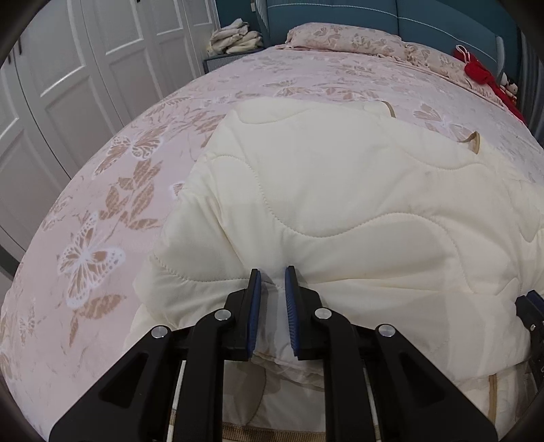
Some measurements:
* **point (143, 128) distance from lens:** 31.5 centimetres
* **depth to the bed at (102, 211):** 18.9 centimetres
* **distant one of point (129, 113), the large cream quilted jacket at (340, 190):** point (129, 113)
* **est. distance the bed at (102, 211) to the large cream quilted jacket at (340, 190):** 25.3 centimetres
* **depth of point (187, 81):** 117.3 centimetres
